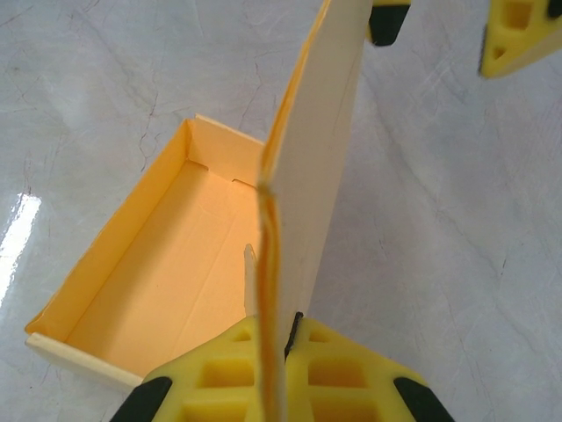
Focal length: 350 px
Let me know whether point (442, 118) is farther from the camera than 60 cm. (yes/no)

no

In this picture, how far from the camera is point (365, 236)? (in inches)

10.3 in

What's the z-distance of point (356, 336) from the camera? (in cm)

22.2 cm

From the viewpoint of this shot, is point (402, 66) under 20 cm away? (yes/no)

no

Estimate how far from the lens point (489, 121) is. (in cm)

37.7 cm

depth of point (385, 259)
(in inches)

10.1 in

